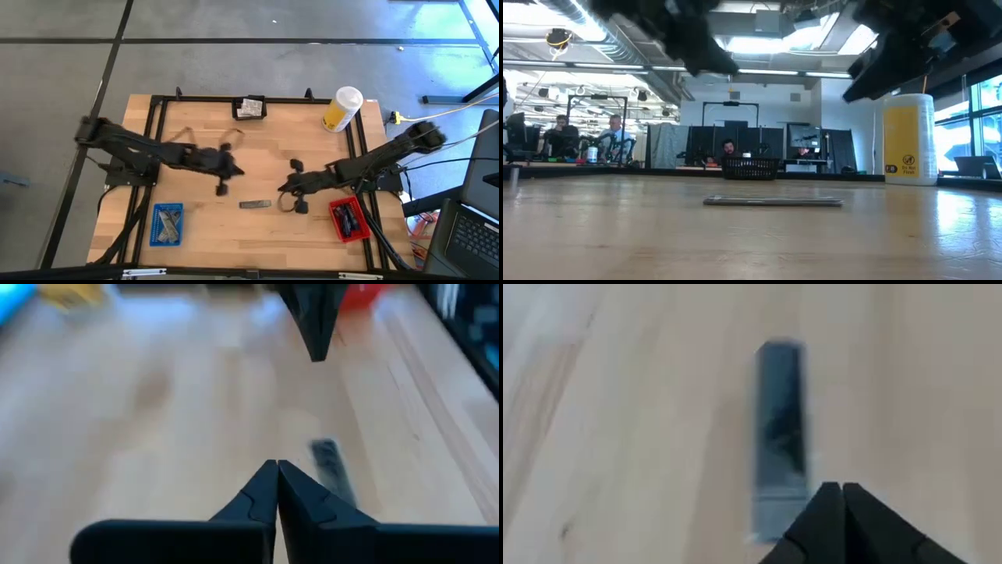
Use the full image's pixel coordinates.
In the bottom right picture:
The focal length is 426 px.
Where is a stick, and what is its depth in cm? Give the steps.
Pixel: (777, 433)
Opposite edges: (754, 442), (804, 443)
Size in pixels = sqrt((804 - 754)^2 + (443 - 442)^2) = 50 px
Real size: about 2.7 cm
Depth = focal length * real size / size in pixels = 426 * 2.7 / 50 = 23.0 cm
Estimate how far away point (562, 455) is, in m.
0.230
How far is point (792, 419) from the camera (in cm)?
23.8
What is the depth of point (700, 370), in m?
0.256
